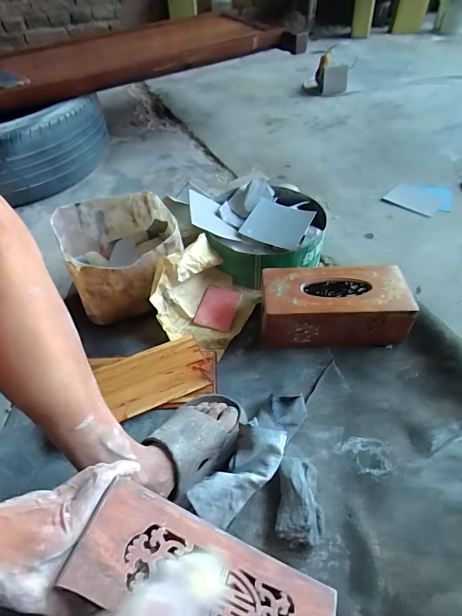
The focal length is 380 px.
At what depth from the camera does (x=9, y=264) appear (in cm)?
38.9

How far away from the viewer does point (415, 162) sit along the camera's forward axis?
3.631 ft

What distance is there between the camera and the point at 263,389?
0.66 m

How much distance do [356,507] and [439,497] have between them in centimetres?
11.7

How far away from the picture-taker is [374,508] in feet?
1.73

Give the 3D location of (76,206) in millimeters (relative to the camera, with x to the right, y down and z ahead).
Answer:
(-304, -200, 748)

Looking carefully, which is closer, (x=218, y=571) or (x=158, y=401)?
(x=218, y=571)

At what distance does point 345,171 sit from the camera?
1.12 m

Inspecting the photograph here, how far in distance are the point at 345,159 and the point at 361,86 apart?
61.1 cm

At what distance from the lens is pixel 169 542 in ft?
1.14

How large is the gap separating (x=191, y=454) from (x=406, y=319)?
415 millimetres

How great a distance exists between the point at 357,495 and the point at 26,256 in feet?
1.73

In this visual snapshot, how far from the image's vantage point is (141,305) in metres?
0.73

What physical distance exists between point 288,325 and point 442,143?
91.2 centimetres

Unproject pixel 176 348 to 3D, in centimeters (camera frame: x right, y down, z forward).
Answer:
(-10.1, 7.5, 70.5)

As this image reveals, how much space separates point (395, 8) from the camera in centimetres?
191.5

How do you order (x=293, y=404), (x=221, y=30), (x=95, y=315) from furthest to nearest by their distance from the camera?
1. (x=221, y=30)
2. (x=95, y=315)
3. (x=293, y=404)

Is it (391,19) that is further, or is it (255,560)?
(391,19)

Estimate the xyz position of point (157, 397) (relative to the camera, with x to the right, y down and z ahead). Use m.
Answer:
(-0.125, 0.152, 0.645)

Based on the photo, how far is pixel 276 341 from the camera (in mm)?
704

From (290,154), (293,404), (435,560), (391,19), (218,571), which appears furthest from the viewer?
(391,19)

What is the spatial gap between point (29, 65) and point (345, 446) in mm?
1663

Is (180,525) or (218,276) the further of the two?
(218,276)
